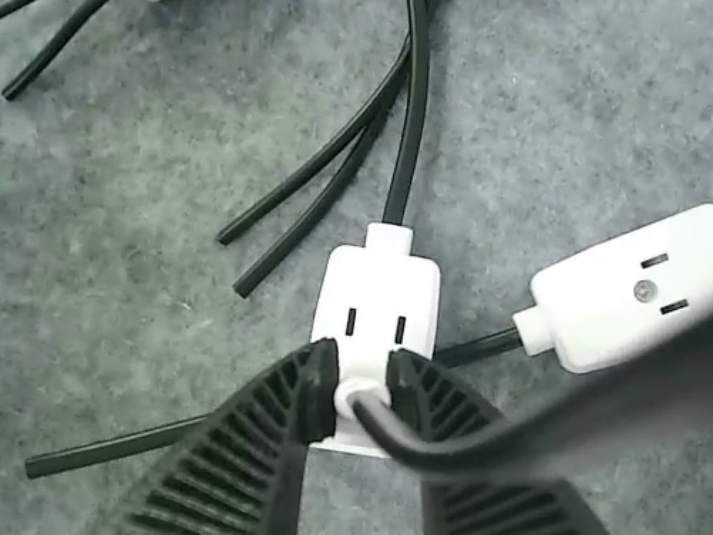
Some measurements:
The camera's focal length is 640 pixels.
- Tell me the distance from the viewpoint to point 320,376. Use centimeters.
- I'd say 12 centimeters.
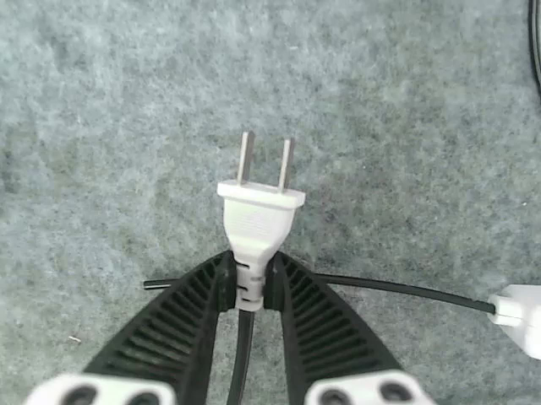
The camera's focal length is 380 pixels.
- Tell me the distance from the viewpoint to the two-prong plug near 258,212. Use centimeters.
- I'd say 11 centimeters.
